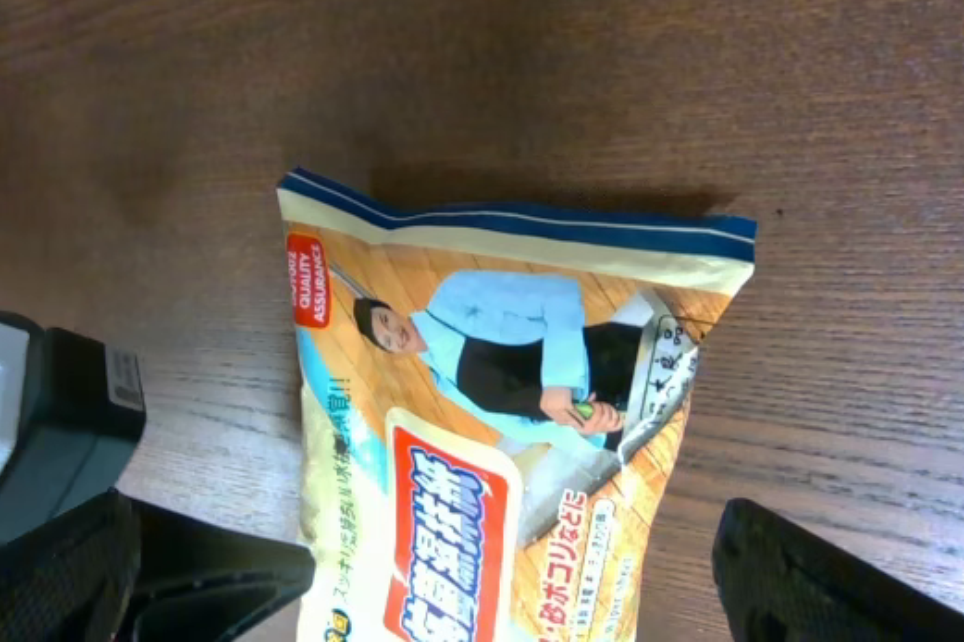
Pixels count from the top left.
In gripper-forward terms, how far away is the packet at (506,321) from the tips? Estimated 65 millimeters.
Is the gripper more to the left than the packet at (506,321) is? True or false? true
